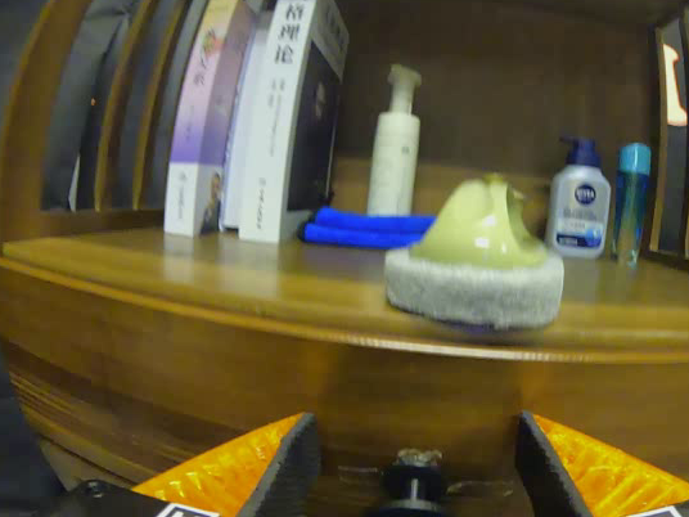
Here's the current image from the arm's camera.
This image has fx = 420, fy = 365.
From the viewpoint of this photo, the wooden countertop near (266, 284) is 19.0 cm away.
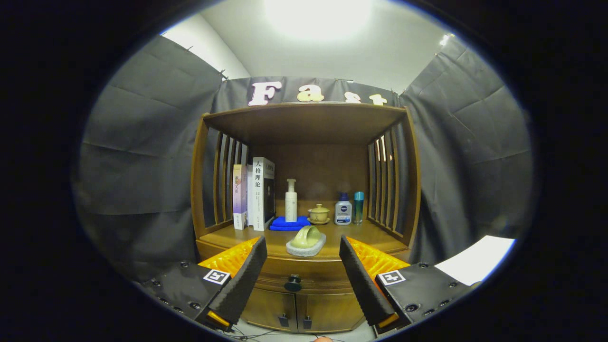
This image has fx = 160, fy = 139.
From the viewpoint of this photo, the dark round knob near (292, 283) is 26.1 cm away.
